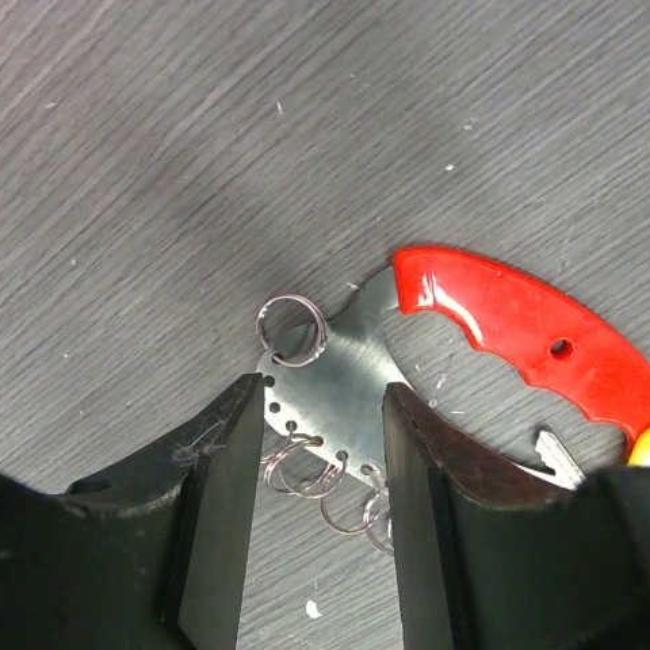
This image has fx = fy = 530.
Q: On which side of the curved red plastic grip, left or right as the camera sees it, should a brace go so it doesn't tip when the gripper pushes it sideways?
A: Right
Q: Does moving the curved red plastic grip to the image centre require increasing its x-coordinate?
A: No
